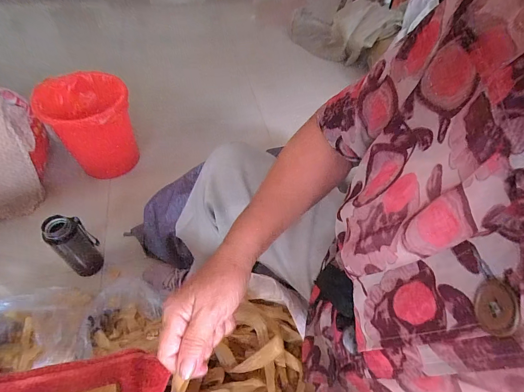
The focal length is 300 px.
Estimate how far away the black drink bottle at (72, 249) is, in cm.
74.7
